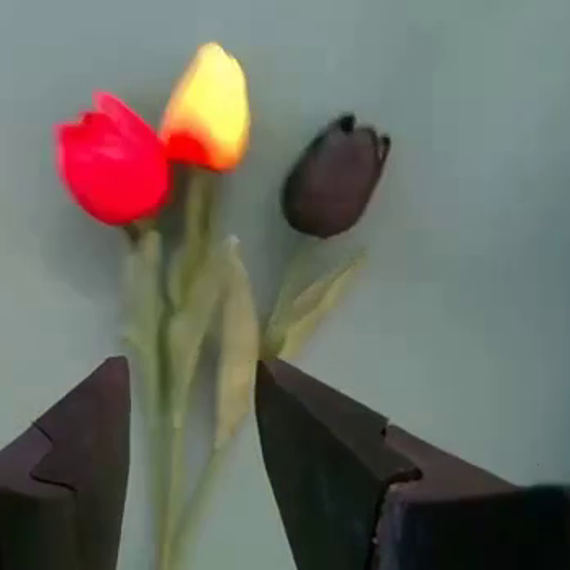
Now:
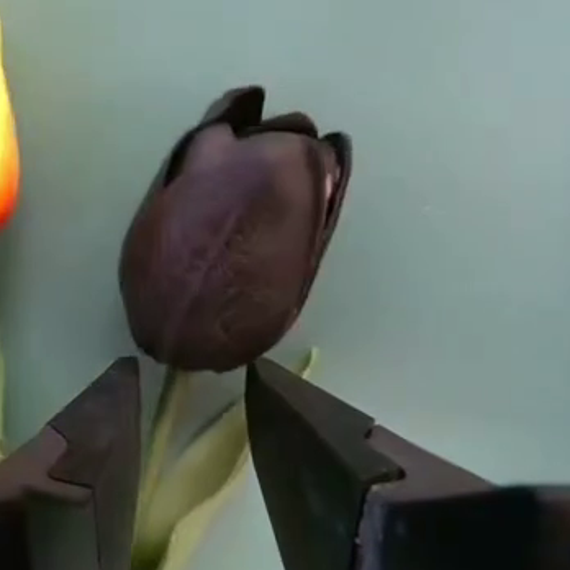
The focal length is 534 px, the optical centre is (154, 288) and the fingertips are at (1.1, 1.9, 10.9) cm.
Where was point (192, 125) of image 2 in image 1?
[326, 120]
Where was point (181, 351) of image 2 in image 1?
[308, 226]
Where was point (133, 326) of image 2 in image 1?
[286, 214]
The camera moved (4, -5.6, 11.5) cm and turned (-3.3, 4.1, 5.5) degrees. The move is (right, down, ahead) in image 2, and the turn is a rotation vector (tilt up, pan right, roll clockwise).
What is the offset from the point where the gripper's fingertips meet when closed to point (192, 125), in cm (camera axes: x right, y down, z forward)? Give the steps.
Match in image 1: (326, 120)
Lens distortion: small
Without the rotation = (326, 120) rotated by (3.3, -4.1, -5.5) degrees = (270, 75)
Disparity in x = 270 - 192 = 78 px
Pixels from centre = 270 - 154 = 116 px
Depth = (focal length × move right - pixels from centre × move ahead) / disparity = (534 × 4 - 116 × 11.5) / 78 = (2136 - 1334) / 78 = 802 / 78 = 10.3 cm
Right of the camera = (x - centre x) × depth / focal length = (192 - 154) × 10.3 / 534 = 0.7 cm
Down from the camera = (y - centre y) × depth / focal length = (125 - 288) × 10.3 / 534 = -3.1 cm
From the fingertips = (right, down, depth) - fingertips = (0.7, -3.1, 10.3) - (1.1, 1.9, 10.9) = (-0.4, -5.0, -0.6) cm
Between the fingers? no
